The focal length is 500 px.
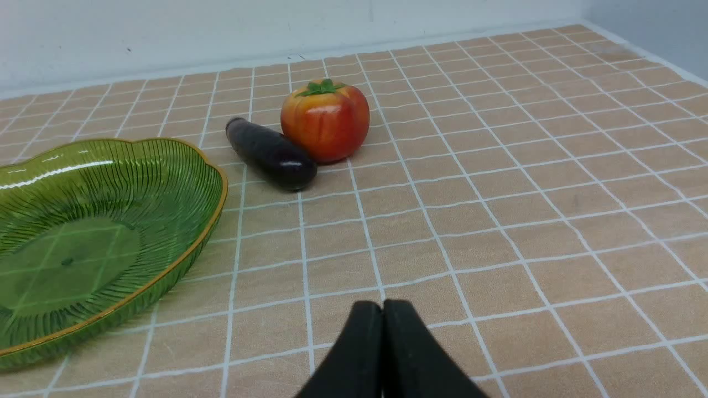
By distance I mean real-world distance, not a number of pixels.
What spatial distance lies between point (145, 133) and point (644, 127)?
51.3 cm

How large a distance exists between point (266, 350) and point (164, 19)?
1.834 feet

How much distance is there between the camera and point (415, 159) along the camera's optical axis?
1.529 ft

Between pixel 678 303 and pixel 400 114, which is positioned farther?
pixel 400 114

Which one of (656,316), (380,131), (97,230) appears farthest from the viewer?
(380,131)

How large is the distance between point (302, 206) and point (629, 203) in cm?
25.6

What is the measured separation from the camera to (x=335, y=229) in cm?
38.6

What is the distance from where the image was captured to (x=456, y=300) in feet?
1.03

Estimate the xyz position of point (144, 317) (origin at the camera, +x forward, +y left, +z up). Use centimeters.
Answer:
(32.2, 14.1, -7.0)

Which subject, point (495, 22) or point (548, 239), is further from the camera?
point (495, 22)

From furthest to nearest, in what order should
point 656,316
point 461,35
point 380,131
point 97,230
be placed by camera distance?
point 461,35 > point 380,131 > point 97,230 > point 656,316

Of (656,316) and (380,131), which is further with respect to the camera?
(380,131)

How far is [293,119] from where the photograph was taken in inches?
16.87

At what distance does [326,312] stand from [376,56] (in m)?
0.48

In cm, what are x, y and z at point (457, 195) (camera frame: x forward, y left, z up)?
(41.2, -7.7, 1.0)

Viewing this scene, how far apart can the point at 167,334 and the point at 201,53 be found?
0.52 m

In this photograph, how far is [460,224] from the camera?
1.247 feet

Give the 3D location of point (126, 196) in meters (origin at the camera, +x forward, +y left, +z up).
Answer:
(0.430, 0.203, 0.010)

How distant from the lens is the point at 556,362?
0.27 meters

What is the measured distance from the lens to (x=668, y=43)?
0.62 metres

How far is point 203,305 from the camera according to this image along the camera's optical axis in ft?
1.07

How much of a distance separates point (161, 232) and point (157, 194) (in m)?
0.05

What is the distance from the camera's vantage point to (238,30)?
708 mm
